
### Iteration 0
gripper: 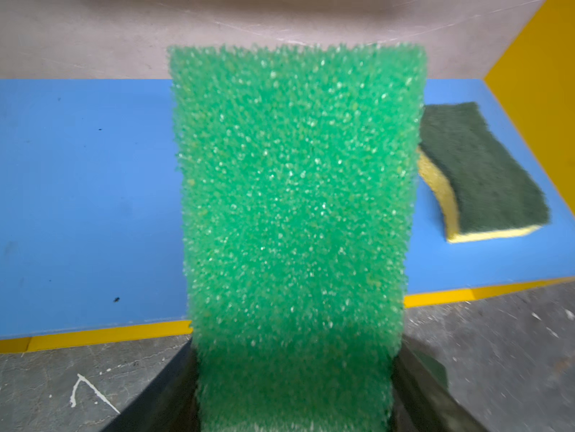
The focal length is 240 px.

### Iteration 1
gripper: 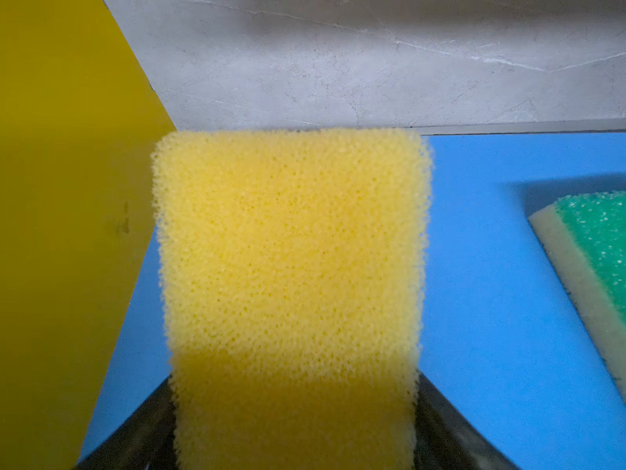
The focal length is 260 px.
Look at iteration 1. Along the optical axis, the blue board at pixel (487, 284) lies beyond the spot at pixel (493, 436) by 1.0 inches.
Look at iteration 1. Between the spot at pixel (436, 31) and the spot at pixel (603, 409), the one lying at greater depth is the spot at pixel (436, 31).
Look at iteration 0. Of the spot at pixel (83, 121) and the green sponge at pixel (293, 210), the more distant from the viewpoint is the spot at pixel (83, 121).
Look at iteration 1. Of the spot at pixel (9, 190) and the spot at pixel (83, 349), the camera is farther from the spot at pixel (83, 349).
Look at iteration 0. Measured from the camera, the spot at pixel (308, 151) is 2.3 inches away.
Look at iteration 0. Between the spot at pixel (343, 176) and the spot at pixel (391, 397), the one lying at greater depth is the spot at pixel (391, 397).
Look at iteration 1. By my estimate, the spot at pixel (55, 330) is 3.6 inches from the camera.
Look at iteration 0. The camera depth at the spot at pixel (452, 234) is 6.9 inches.
